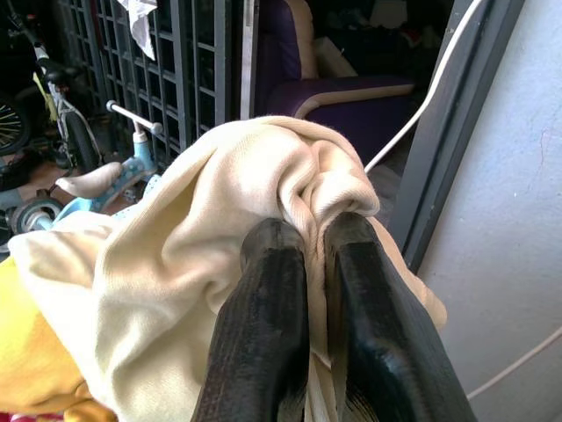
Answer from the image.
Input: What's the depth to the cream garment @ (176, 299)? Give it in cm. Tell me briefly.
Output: The z-distance from the camera to the cream garment @ (176, 299) is 9.6 centimeters.
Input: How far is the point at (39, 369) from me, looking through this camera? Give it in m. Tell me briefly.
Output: From the lens, the point at (39, 369) is about 0.137 meters away.
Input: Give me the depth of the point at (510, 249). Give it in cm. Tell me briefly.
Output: The camera sees the point at (510, 249) at a depth of 65.4 centimeters.
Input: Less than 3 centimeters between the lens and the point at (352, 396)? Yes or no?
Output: No.
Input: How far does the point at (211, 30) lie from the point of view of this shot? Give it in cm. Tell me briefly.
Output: Measured from the camera, the point at (211, 30) is 112.1 centimeters away.
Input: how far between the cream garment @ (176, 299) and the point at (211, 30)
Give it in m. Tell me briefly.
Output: The distance of the cream garment @ (176, 299) from the point at (211, 30) is about 1.197 meters.
